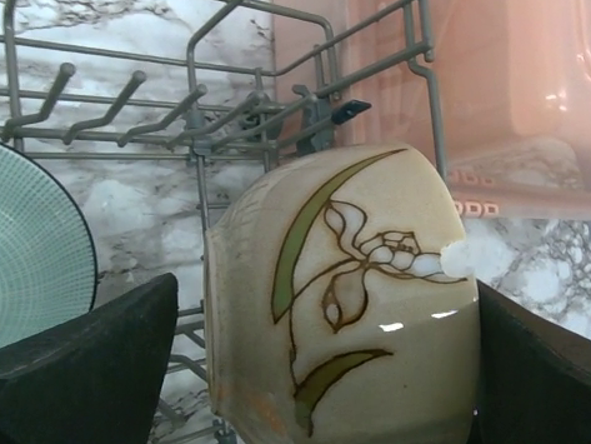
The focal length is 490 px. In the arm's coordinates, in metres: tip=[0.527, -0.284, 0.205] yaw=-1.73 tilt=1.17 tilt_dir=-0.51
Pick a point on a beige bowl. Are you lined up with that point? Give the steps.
Beige bowl: pixel (342, 337)
Spot straight below the gripper: (315, 287)
Gap right in the image ≈ -0.012 m, after correcting for the viewing angle (in raw pixels, the point is right of the landing spot)
Gap up in the image ≈ -0.014 m
Image right, in the arm's axes = (cos(yaw), sin(yaw)) = (cos(-1.73), sin(-1.73)) = (-0.159, -0.987)
Image up, in the arm's axes = (-sin(yaw), cos(yaw)) = (0.987, -0.159)
Move = gap right * image right + gap up * image up = -0.012 * (-0.159, -0.987) + (-0.014) * (0.987, -0.159) = (-0.012, 0.014) m
Target = tip + move = (0.527, -0.284) + (-0.012, 0.014) = (0.515, -0.270) m
Length of the move = sqrt((-0.012)^2 + 0.014^2) = 0.018 m
Lined up (within 0.02 m)? 0.018 < 0.02, so yes
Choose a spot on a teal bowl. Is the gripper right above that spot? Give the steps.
Teal bowl: pixel (15, 259)
Spot straight below the gripper: (315, 287)
Gap right in the image ≈ -0.066 m
Gap up in the image ≈ 0.015 m
Image right, in the arm's axes = (cos(yaw), sin(yaw)) = (cos(-1.73), sin(-1.73)) = (-0.159, -0.987)
Image up, in the arm's axes = (-sin(yaw), cos(yaw)) = (0.987, -0.159)
Move = gap right * image right + gap up * image up = -0.066 * (-0.159, -0.987) + 0.015 * (0.987, -0.159) = (0.025, 0.063) m
Target = tip + move = (0.527, -0.284) + (0.025, 0.063) = (0.552, -0.221) m
Length of the move = sqrt(0.025^2 + 0.063^2) = 0.068 m
Lined up (within 0.02 m)? 0.068 >= 0.02, so no
